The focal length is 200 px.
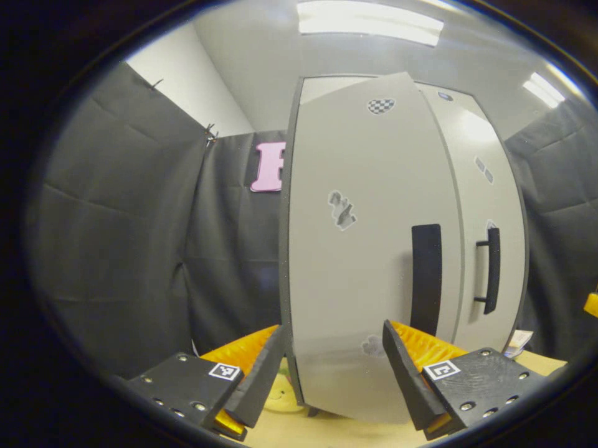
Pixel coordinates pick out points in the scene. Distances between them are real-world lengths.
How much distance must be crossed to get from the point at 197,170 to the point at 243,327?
38.78 inches

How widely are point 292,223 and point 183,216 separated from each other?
0.811 metres

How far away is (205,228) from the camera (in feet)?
3.081

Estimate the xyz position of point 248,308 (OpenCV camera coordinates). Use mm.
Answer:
(-249, 448, 841)

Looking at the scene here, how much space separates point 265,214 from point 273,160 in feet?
1.127

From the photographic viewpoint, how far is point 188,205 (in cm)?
95.0

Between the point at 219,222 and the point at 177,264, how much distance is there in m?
0.324

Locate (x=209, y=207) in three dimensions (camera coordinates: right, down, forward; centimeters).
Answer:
(-47.1, -9.7, 96.9)

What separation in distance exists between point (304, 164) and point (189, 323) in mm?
996

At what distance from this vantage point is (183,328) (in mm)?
733

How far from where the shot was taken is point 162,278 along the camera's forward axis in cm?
72.8

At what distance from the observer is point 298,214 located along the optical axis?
354 mm

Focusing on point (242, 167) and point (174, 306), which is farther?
point (242, 167)

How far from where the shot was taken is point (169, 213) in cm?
82.5

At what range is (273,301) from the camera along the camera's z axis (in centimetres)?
84.2

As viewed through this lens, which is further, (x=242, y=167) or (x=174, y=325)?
(x=242, y=167)

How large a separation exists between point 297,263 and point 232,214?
2.337 feet

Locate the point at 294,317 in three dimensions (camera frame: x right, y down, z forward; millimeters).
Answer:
(-14, 188, 322)

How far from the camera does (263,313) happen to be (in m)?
0.834

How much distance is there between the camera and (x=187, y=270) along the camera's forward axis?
883mm
